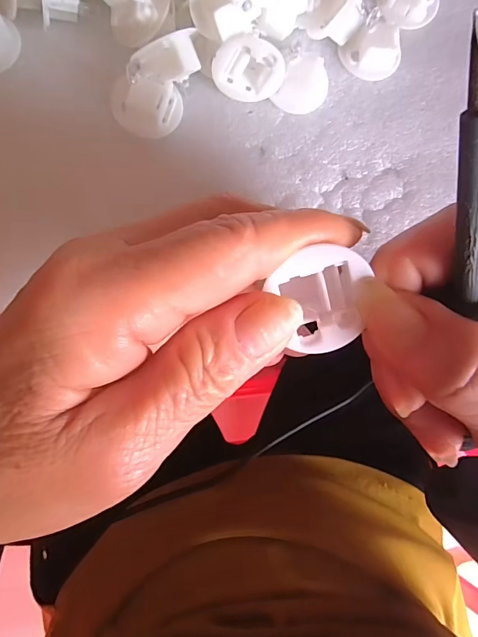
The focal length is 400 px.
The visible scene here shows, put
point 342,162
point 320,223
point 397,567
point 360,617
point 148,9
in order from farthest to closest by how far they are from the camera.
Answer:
point 397,567 > point 360,617 > point 342,162 > point 148,9 > point 320,223

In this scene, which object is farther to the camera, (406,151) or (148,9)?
(406,151)

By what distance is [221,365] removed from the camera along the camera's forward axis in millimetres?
103

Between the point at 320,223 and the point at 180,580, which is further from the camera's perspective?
the point at 180,580

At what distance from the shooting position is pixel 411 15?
202 mm

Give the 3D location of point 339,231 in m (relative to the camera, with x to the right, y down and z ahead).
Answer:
(0.028, -0.025, 0.112)

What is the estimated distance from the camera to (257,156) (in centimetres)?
19.7

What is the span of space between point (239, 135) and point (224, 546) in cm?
24.3

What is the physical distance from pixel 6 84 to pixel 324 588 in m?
0.32

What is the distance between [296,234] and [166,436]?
0.199 ft

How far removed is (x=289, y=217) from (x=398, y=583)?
26.7 centimetres

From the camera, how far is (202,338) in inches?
4.02

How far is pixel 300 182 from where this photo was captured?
200 millimetres

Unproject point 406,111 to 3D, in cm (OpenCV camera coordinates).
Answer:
(8.7, -10.8, 20.4)

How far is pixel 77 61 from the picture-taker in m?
0.19

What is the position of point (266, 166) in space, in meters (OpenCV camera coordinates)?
(0.014, -0.076, 0.198)

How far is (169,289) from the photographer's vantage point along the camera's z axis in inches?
3.66

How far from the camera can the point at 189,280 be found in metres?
0.09

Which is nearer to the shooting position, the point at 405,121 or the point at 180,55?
the point at 180,55

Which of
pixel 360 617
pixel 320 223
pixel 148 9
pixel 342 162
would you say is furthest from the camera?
pixel 360 617

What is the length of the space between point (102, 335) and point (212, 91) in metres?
0.15

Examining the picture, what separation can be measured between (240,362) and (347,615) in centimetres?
21.1

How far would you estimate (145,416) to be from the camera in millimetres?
95
